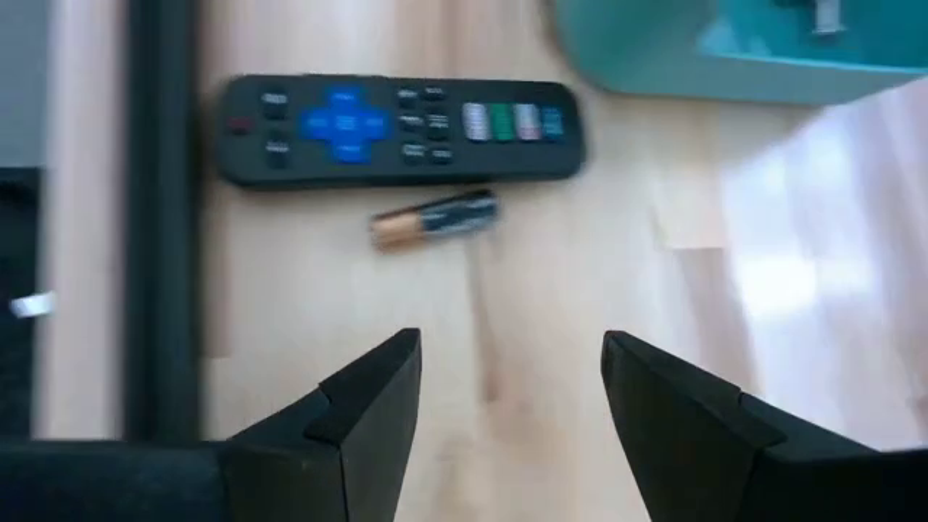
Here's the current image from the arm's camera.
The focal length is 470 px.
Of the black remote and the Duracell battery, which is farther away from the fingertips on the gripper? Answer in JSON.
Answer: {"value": "black remote"}
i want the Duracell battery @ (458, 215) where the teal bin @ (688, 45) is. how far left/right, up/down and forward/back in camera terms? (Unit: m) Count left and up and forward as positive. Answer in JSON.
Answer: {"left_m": -0.084, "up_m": 0.061, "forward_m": -0.008}
